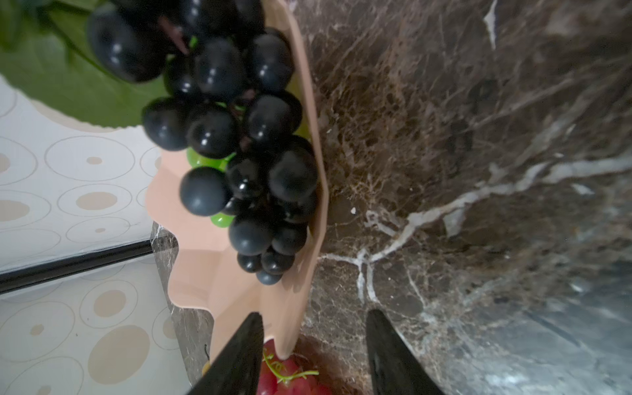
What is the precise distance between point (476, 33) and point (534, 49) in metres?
0.02

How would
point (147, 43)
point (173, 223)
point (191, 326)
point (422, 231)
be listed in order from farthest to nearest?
point (191, 326), point (173, 223), point (422, 231), point (147, 43)

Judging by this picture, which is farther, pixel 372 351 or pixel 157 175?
pixel 157 175

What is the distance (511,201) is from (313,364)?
0.18 meters

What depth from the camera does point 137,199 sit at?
48.3 centimetres

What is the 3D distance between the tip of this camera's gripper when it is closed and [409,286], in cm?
6.1

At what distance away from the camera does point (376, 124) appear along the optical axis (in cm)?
12.5

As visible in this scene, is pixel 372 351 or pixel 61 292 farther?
pixel 61 292

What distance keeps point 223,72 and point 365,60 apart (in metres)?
0.09

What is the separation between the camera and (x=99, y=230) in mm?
505

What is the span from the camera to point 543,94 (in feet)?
0.26

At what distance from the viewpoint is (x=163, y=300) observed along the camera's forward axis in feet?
1.97

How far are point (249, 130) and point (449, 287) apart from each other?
4.50 inches

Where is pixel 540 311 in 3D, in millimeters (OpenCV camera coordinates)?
(89, 43, 88)

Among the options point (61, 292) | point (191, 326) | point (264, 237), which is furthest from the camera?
point (61, 292)

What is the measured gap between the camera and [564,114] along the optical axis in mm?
77

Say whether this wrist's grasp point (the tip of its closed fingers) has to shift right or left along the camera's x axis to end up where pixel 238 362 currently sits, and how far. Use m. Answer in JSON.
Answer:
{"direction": "left", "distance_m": 0.022}

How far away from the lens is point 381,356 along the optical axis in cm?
7.5

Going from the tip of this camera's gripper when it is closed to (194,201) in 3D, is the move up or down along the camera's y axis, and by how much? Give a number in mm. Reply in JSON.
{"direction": "up", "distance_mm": 48}

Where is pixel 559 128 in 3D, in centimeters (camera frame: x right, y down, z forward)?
(8.7, -2.2, 7.9)

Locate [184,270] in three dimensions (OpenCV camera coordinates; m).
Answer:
(-0.131, 0.070, 0.220)

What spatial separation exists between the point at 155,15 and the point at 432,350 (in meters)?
0.18

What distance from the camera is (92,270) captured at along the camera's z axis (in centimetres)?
55.0

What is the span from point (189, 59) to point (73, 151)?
425 millimetres

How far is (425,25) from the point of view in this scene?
103 mm

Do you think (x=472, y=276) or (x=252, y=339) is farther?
(x=472, y=276)

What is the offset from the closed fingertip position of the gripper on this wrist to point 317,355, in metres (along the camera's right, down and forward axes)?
(0.003, 0.073, 0.089)
